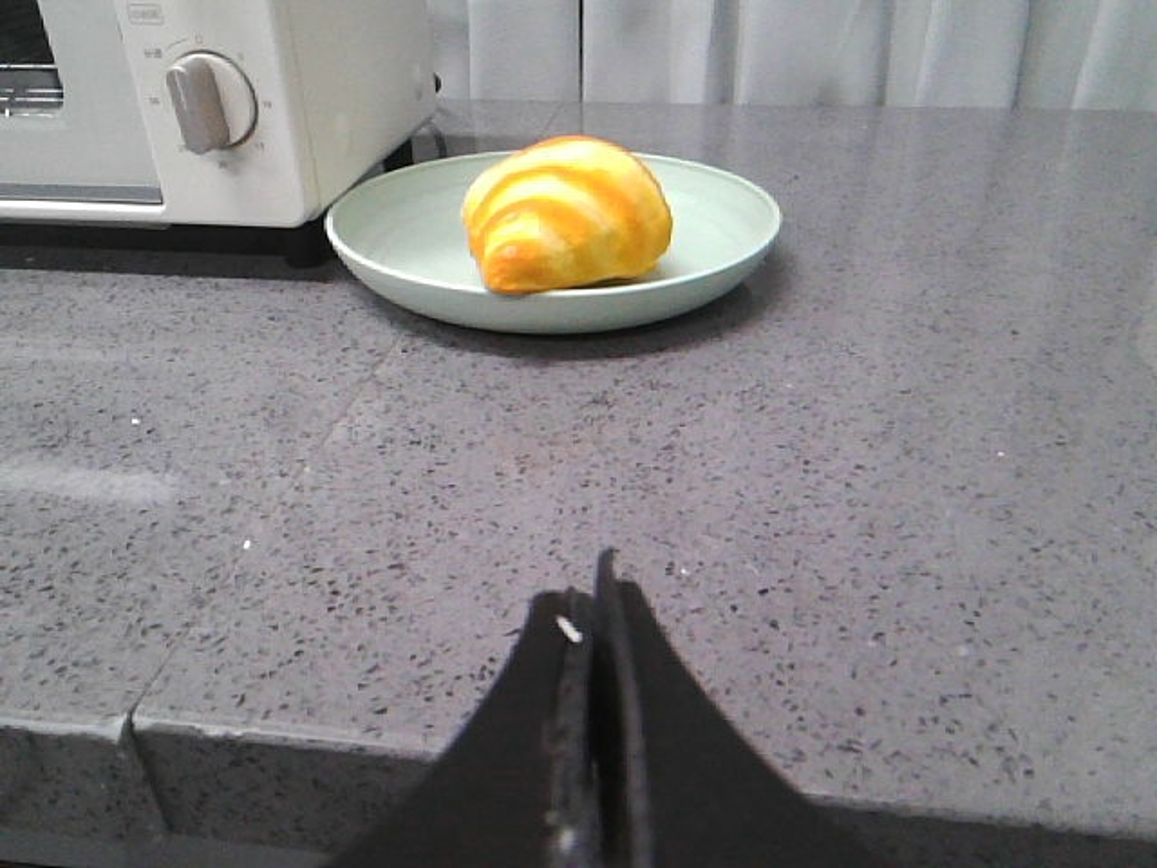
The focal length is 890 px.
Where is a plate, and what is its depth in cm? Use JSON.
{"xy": [724, 225], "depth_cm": 41.5}
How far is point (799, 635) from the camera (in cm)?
20.6
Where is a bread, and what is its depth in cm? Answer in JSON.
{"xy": [564, 216], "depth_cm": 31.1}
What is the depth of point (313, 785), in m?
0.19
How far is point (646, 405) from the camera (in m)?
0.30
